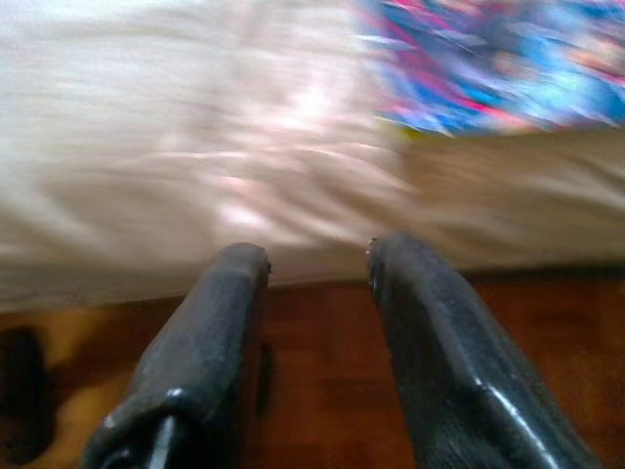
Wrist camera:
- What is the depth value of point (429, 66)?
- Roughly 27.8cm from the viewpoint.
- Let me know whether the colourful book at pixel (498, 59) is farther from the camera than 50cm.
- no
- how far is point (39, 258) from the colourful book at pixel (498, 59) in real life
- Around 36.3cm, point to point.
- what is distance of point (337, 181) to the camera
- I'd estimate 27.6cm.
